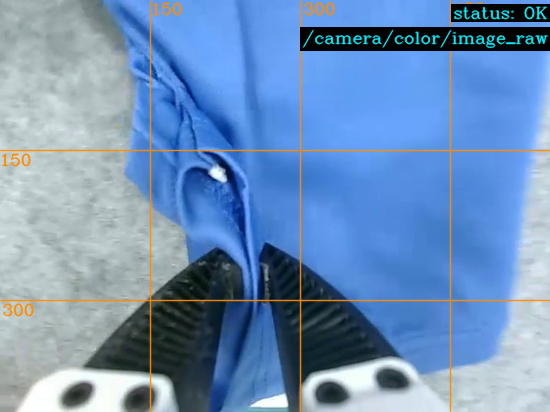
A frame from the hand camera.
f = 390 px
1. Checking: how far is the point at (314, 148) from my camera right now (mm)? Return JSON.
{"answer_mm": 150}
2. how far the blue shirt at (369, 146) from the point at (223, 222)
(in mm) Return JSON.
{"answer_mm": 64}
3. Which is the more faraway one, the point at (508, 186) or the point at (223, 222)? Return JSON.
{"answer": "point at (508, 186)"}
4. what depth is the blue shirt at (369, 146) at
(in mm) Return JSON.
{"answer_mm": 151}
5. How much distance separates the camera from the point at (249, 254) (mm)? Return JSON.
{"answer_mm": 130}
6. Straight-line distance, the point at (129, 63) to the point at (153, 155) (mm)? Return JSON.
{"answer_mm": 35}
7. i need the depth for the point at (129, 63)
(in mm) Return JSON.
{"answer_mm": 145}
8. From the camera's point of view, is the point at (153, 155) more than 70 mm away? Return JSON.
{"answer": true}
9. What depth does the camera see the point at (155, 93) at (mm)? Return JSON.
{"answer_mm": 141}
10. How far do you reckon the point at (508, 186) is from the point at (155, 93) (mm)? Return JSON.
{"answer_mm": 141}
